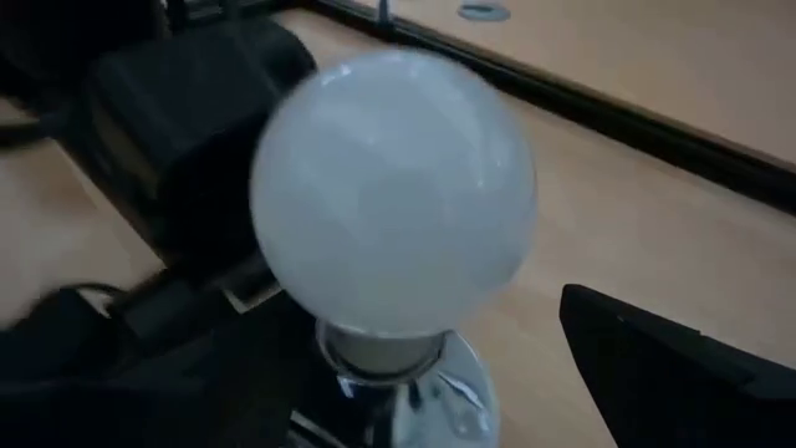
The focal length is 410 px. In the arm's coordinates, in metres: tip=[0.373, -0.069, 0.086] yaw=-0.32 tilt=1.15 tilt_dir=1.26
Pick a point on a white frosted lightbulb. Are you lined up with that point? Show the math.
White frosted lightbulb: pixel (392, 198)
Going straight down, the gripper lands at: (440, 295)
Gap right in the picture: about -0.011 m
Gap up in the picture: about -0.012 m (as if seen from straight overhead; perspective puts the point's pixel above the landing spot)
Picture right, in the arm's axes = (cos(yaw), sin(yaw)) = (cos(-0.32), sin(-0.32)) = (0.949, -0.315)
Picture up, in the arm's axes = (-sin(yaw), cos(yaw)) = (0.315, 0.949)
Move = gap right * picture right + gap up * picture up = -0.011 * (0.949, -0.315) + (-0.012) * (0.315, 0.949) = (-0.014, -0.008) m
Target = tip + move = (0.373, -0.069) + (-0.014, -0.008) = (0.359, -0.077) m
Distance to move = sqrt((-0.014)^2 + (-0.008)^2) = 0.016 m
Lined up (within 0.02 m)? 0.016 < 0.02, so yes
